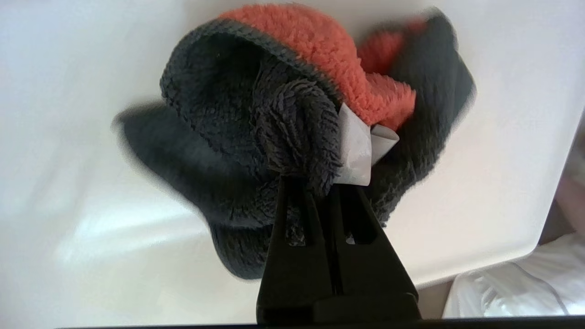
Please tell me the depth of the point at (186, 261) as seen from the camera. The point at (186, 261) sits about 17.6 cm away.
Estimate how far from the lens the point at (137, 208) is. Around 15.6 cm.
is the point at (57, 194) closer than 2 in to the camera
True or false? False.
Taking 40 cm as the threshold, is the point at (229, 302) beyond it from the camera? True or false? False.
